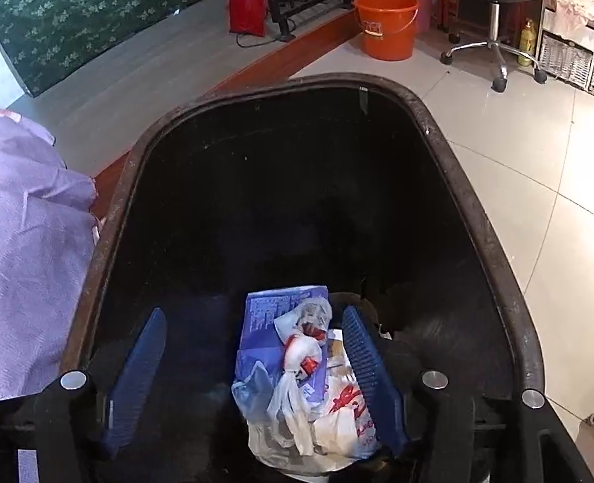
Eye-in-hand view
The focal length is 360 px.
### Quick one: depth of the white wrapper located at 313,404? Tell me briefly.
30.4 centimetres from the camera.

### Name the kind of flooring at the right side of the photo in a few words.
Pale, glossy floor tiles

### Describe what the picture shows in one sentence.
A gripper with two blue fingers reaches into a large black bin that has a blue box and crumpled plastic packaging at the bottom, with a purple cloth to the left and an orange bucket on the floor behind.

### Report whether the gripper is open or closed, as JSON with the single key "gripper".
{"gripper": "open"}

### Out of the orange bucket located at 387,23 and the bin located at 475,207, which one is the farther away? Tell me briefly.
The orange bucket is farther.

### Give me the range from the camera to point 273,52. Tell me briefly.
Somewhere near 133.4 centimetres.

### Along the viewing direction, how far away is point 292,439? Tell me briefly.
Maybe 27.5 centimetres.

